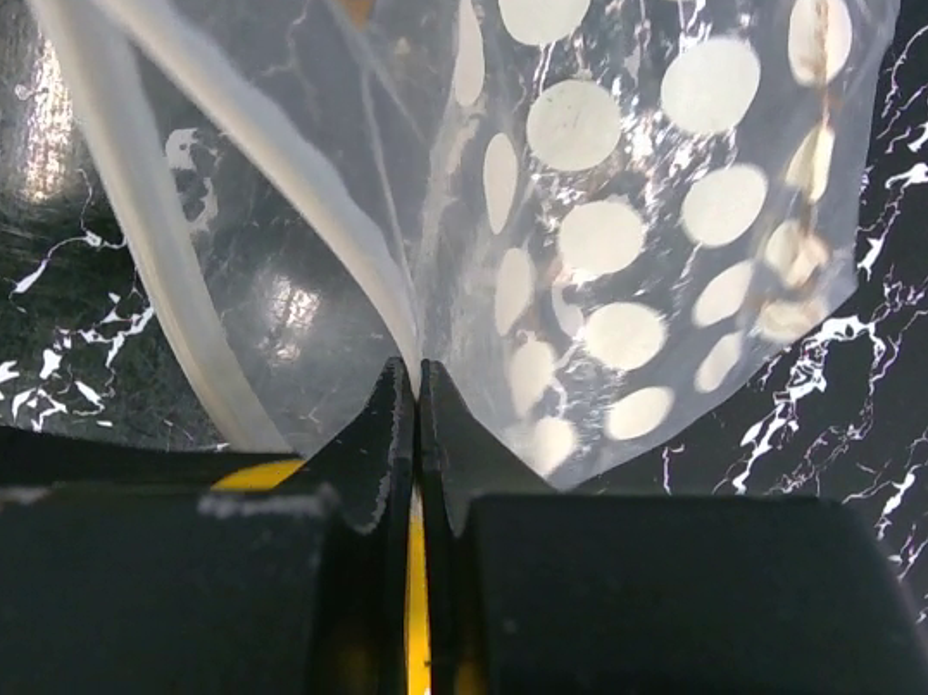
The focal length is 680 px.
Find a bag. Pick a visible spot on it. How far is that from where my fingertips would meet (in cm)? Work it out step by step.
Where the fingertips would meet: pixel (416, 376), depth ≈ 14.9 cm
Bag: pixel (523, 126), depth ≈ 25.8 cm
Ahead = object depth - fingertip depth = 25.8 - 14.9 = 10.9 cm
Right of the fingertips ≈ 4.0 cm
Down from the fingertips ≈ -8.1 cm
Distance = √(ahead² + right² + down²) = √(10.9² + 4.0² + (-8.1)²) = 14.2 cm
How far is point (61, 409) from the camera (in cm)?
29.0
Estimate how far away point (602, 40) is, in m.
0.243
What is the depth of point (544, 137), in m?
0.259
